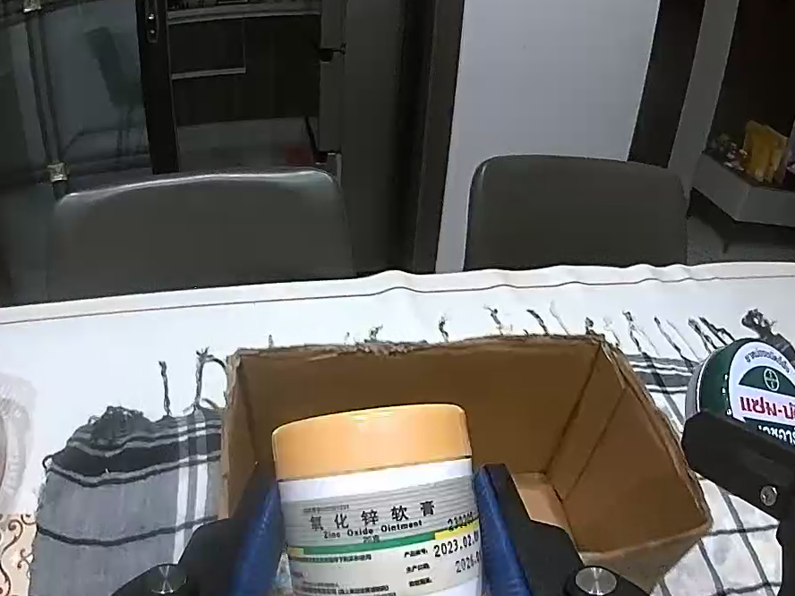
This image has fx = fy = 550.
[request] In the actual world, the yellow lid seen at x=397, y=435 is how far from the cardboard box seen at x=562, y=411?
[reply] About 30.0 cm
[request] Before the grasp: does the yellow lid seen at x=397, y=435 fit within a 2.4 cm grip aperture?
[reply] Yes
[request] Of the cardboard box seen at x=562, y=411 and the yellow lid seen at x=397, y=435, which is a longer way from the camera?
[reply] The cardboard box
